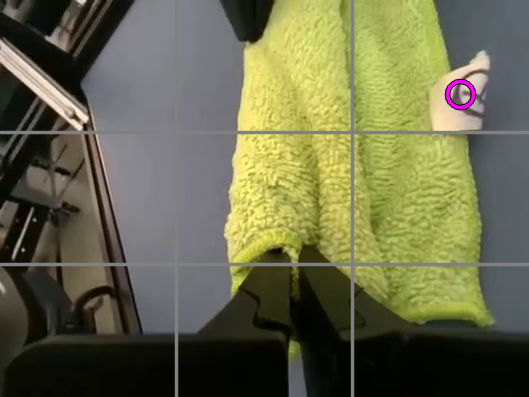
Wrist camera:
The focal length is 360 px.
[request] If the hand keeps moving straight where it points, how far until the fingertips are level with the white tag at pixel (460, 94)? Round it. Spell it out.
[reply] four centimetres
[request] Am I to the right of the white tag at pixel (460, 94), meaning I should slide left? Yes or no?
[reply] no
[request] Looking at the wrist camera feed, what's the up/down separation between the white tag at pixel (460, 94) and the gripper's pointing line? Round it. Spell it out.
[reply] up five centimetres
